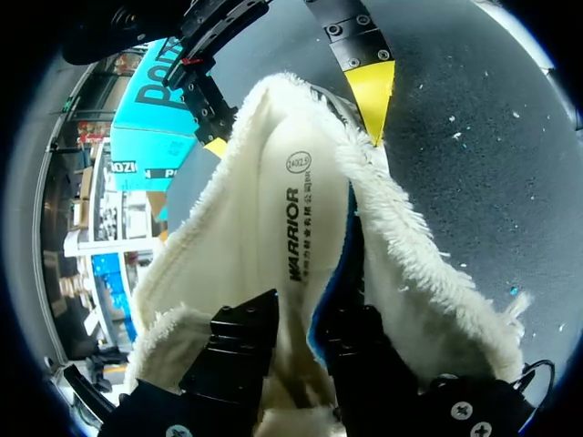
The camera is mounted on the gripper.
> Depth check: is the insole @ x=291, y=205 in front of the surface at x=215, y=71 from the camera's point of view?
Yes.
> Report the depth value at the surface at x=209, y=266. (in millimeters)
89 millimeters.
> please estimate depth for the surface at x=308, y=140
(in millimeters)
91 millimeters.
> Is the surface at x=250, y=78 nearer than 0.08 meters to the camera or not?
No.
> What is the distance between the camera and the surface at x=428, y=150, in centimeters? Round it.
7 centimeters.
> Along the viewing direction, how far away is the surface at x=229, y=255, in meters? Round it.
0.10 meters.
